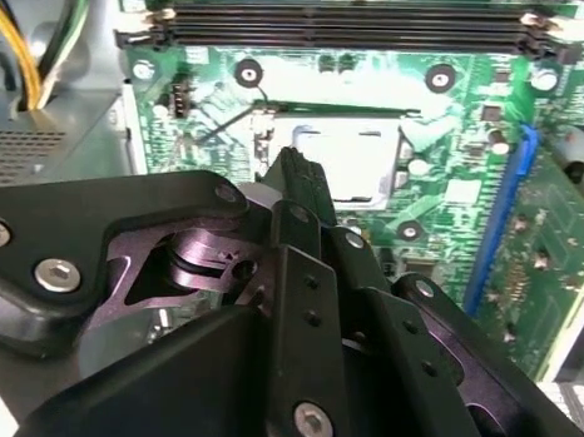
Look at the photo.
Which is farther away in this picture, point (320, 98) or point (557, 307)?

point (320, 98)

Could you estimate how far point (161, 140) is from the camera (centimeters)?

21.8cm

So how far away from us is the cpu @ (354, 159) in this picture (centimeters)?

21.3cm

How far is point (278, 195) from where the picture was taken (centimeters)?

13.7cm

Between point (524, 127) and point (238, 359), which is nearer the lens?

point (238, 359)

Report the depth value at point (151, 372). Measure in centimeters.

6.7cm

